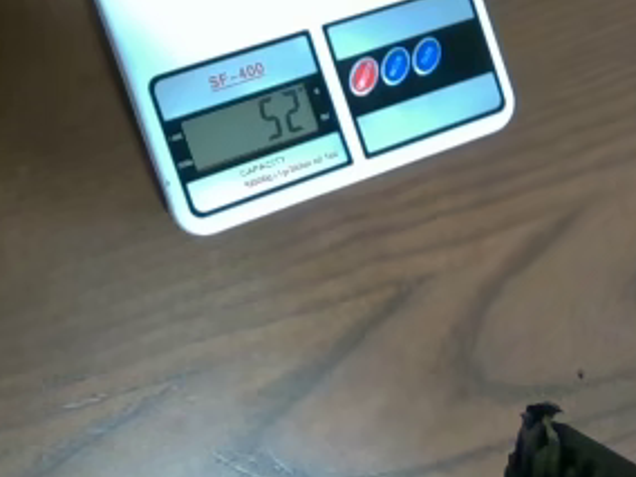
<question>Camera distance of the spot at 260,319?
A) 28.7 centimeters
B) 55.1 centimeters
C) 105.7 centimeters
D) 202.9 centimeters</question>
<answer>A) 28.7 centimeters</answer>
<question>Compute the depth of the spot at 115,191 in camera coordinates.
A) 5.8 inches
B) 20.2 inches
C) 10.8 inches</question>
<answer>C) 10.8 inches</answer>
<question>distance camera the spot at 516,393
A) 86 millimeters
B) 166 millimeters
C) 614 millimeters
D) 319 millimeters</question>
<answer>D) 319 millimeters</answer>
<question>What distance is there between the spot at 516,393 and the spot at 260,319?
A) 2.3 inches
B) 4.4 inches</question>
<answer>B) 4.4 inches</answer>
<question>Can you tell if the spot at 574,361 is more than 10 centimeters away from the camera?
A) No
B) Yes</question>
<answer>B) Yes</answer>
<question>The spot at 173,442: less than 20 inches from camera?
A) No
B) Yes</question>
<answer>B) Yes</answer>
